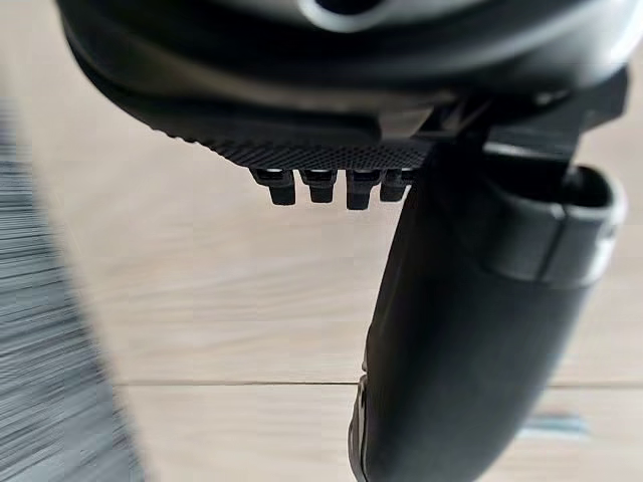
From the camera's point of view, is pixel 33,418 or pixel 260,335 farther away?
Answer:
Pixel 33,418
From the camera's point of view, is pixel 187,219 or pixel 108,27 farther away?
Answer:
Pixel 187,219
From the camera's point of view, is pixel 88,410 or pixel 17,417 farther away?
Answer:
Pixel 88,410
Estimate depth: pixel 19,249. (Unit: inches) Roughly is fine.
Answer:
Approximately 20 inches
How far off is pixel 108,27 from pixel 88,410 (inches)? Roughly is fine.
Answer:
Approximately 28 inches
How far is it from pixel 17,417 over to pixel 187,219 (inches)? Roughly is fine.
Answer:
Approximately 18 inches
